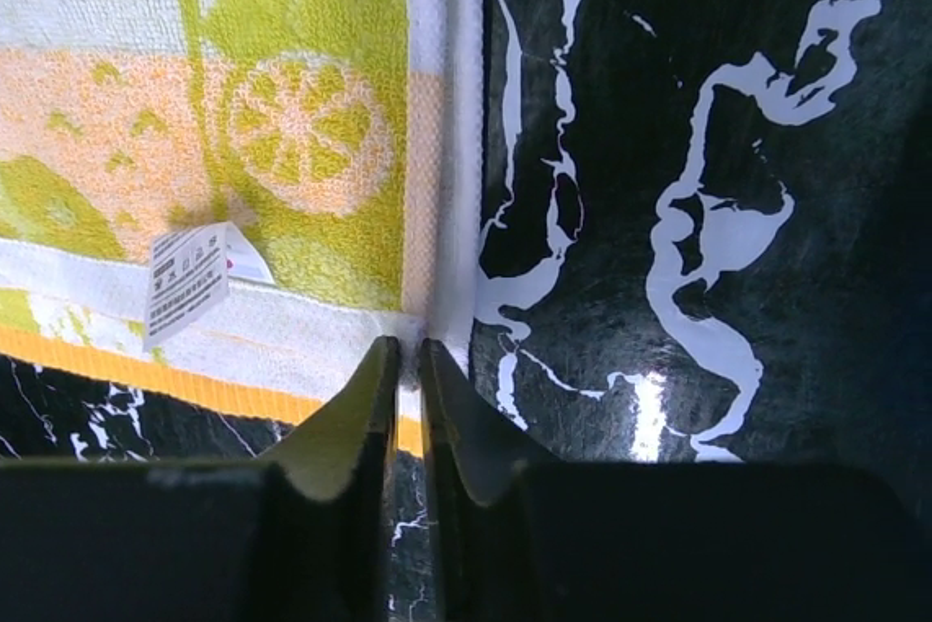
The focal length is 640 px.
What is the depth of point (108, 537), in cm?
3.2
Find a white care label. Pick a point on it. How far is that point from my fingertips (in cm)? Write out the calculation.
Where the fingertips would meet: at (408, 355), depth ≈ 14.9 cm
White care label: at (193, 263), depth ≈ 15.2 cm
Forward = object depth - fingertip depth = 15.2 - 14.9 = 0.3 cm
Right of the fingertips ≈ -5.1 cm
Down from the fingertips ≈ -2.1 cm
Distance = √(forward² + right² + down²) = √(0.3² + (-5.1)² + (-2.1)²) = 5.5 cm
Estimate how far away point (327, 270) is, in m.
0.15
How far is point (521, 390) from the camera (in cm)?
16.0
